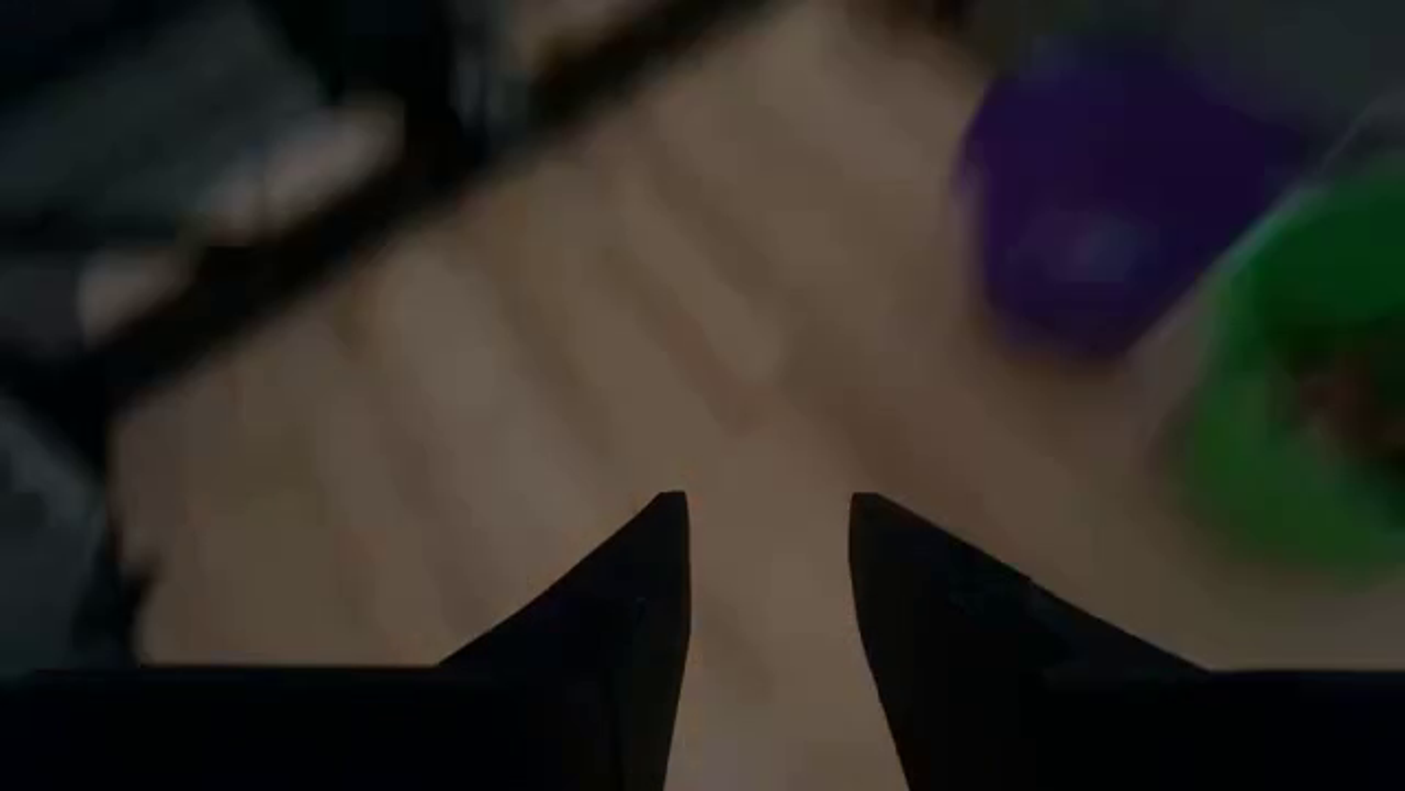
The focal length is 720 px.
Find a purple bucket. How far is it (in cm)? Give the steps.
Pixel: (1120, 168)
Opposite edges: (986, 293), (1195, 79)
Size in the image = sqrt((1195 - 986)^2 + (293 - 79)^2) = 299 px
True size ≈ 15.7 cm
Depth = focal length * true size / size in the image = 720 * 15.7 / 299 = 37.8 cm
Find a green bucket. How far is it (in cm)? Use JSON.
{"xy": [1296, 497], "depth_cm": 26.0}
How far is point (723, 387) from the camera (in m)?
0.473
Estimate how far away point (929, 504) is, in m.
0.410
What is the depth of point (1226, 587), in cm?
35.9
